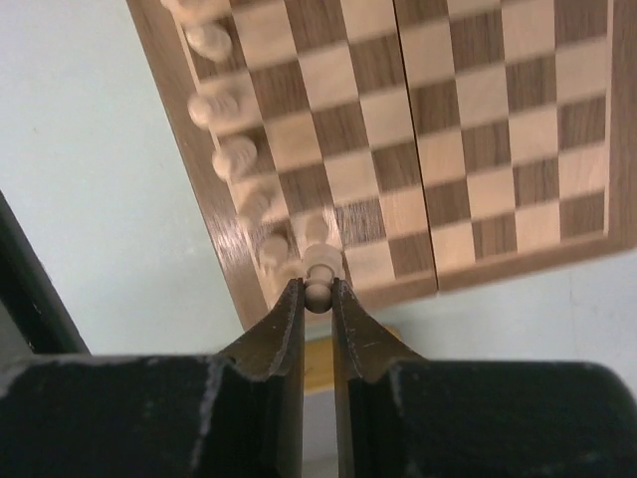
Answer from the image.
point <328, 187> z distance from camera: 250 mm
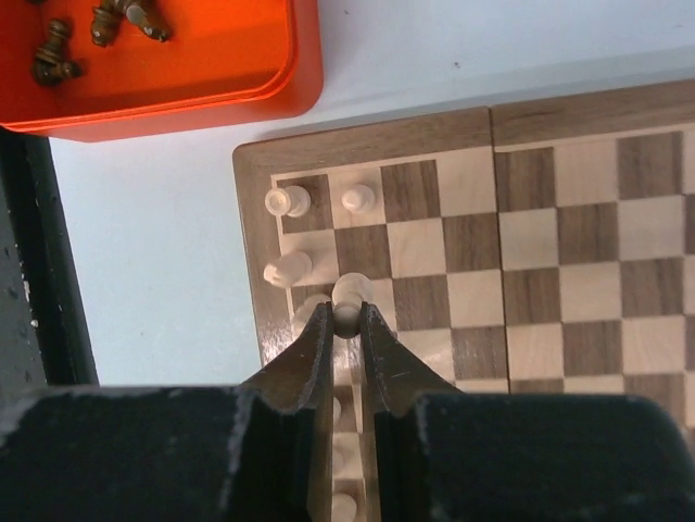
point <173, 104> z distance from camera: 212 mm
